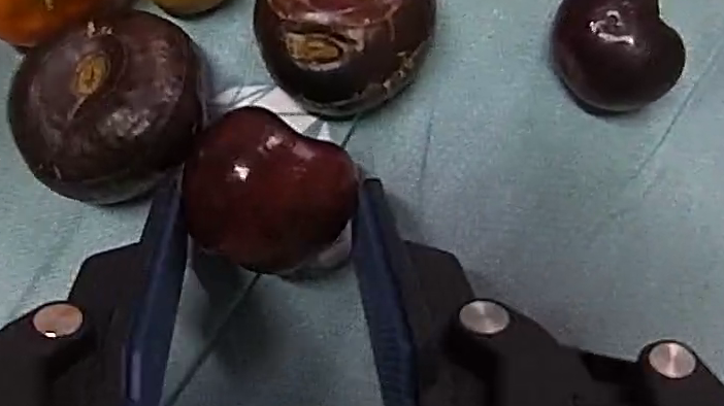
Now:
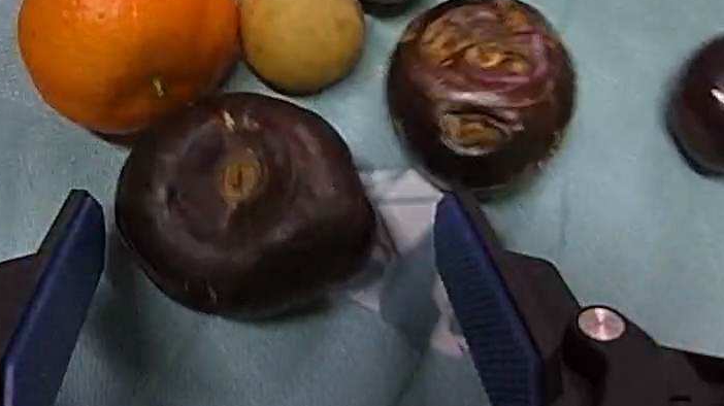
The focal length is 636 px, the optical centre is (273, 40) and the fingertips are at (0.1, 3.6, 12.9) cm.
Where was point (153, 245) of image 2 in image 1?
[23, 134]
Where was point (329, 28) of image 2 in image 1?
out of view
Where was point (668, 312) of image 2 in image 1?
[535, 257]
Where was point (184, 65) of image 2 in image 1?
out of view
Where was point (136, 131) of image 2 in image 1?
[37, 42]
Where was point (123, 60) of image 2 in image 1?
out of view
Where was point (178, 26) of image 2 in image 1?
out of view
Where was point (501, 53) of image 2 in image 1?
out of view
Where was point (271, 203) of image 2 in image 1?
[107, 96]
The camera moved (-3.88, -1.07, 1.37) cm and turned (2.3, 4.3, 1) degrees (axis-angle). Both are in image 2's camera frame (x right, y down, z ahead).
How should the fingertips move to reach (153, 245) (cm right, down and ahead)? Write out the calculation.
In image 1: (23, 134)
Lens distortion: significant, but it mostly cancels in the depth
Corrected for the turn = (23, 134) rotated by (-2.3, -4.3, -1) degrees = (-34, 169)
Disparity in x = -34 - 153 = -187 px
Pixels from centre = -34 - 273 = -307 px
Depth = (focal length * move right - pixels from centre * move ahead) / disparity = (636 * (-3.88) - (-307) * 1.37) / (-187) = (-2467.68 - (-420.59)) / (-187) = -2047.09 / (-187) = 10.9 cm
Right of the camera ~ -2.2 cm
Down from the camera ~ 3.7 cm
From the fingertips = (right, down, depth) - fingertips = (-2.2, 3.7, 10.9) - (0.1, 3.6, 12.9) = (-2.3, 0.1, -2.0) cm
Between the fingers? maybe
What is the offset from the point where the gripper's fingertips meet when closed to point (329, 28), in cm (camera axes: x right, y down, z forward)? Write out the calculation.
In image 1: out of view, so can't triangulate
Depth ~ 12.8 cm
Right of the camera = (x - centre x) * depth / focal length = (329 - 273) * 12.8 / 636 = 1.1 cm
Down from the camera = (y - centre y) * depth / focal length = (28 - 40) * 12.8 / 636 = -0.2 cm
From the fingertips = (right, down, depth) - fingertips = (1.1, -0.2, 12.8) - (0.1, 3.6, 12.9) = (1.0, -3.8, -0.1) cm
Between the fingers? no
